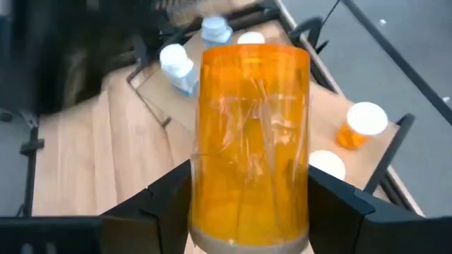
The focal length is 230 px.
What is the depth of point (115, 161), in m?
0.541
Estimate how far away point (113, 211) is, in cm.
6.0
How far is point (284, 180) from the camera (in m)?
0.079
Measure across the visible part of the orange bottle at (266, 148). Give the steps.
Actual size ≈ 4.3 cm
Opposite edges: (195, 148), (308, 148)
Apparent size = 308 - 195 = 113 px
